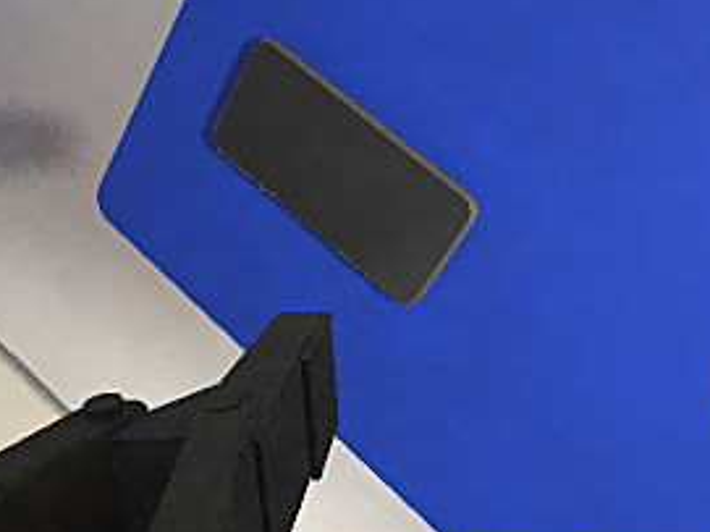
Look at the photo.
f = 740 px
Of the two, the phone at x=344, y=171 and point x=127, y=121, the farther is point x=127, y=121.
The distance from the camera to point x=580, y=378 comes out to 0.356 m.
The depth at point x=158, y=11 is 0.434 m.
Point x=344, y=169 has a depth from the camera of 0.387 m.
For point x=305, y=276 versus point x=679, y=307, the deeper object is point x=305, y=276.
As the crow flies, the phone at x=344, y=171 to point x=127, y=121 is 0.155 m.
